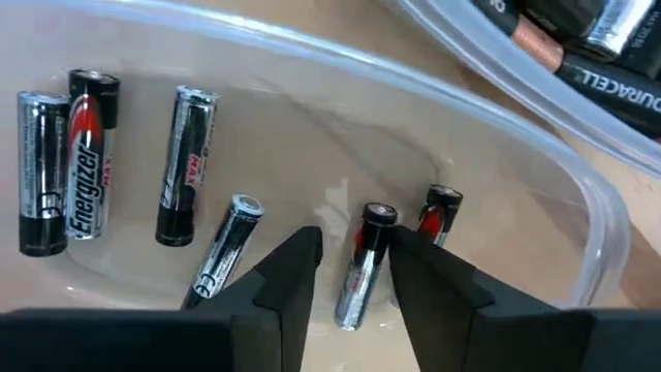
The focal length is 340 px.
Input: Does the black AA battery at column 42, row 106 sit sideways between the silver-and-black battery at column 379, row 213 and the image's left edge?
Output: Yes
Input: A horizontal line sweeps down the photo from the top edge. Which of the black AA battery at column 42, row 106 or the silver cylindrical battery at column 244, row 212 does it touch first?
Output: The black AA battery
Input: If the camera photo were rotated 180 degrees, which side of the silver cylindrical battery at column 244, row 212 would the black AA battery at column 42, row 106 appear on: left or right?
Output: Right
Input: To swap the silver cylindrical battery at column 244, row 212 and the silver-and-black battery at column 379, row 213, which way should someone at the camera slide the silver-and-black battery at column 379, row 213, right or left?
Output: Left
Input: If you spun the picture half a turn, which of the silver-and-black battery at column 379, row 213 or the black AA battery at column 42, row 106 would sit lower in the frame?
Output: The black AA battery
